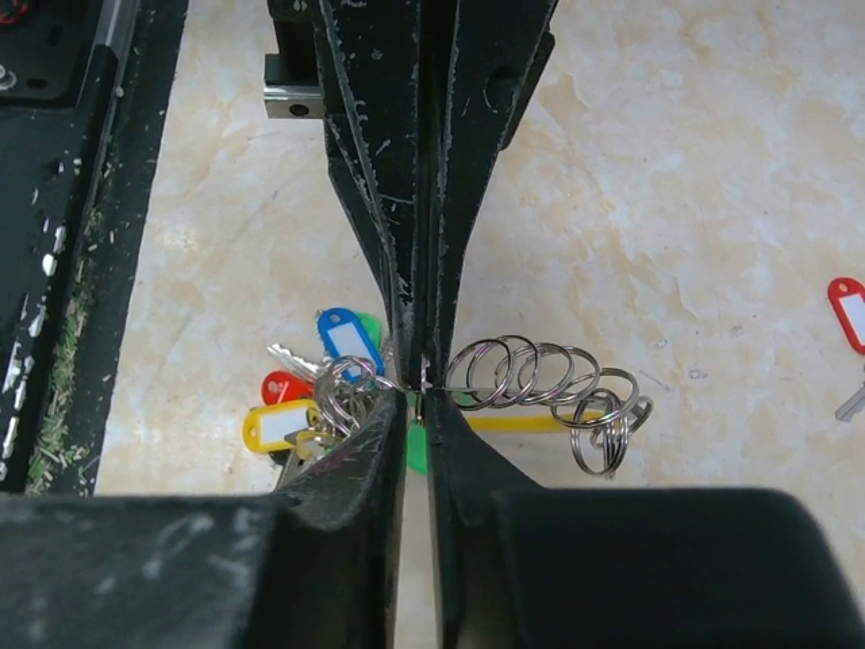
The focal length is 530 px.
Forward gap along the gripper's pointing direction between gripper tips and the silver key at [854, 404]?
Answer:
Close to 7.4cm.
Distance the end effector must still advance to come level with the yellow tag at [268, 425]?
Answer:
About 4.9cm along the axis.
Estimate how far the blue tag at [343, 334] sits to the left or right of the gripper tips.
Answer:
Just about 4.2cm left.
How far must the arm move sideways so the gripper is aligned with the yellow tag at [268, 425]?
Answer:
Roughly 7.6cm left.
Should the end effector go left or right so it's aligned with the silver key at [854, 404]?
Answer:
For the silver key at [854, 404], it's right.
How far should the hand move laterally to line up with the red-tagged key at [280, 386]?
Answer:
Probably 7.2cm left.
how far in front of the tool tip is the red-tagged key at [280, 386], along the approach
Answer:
6.9cm ahead.
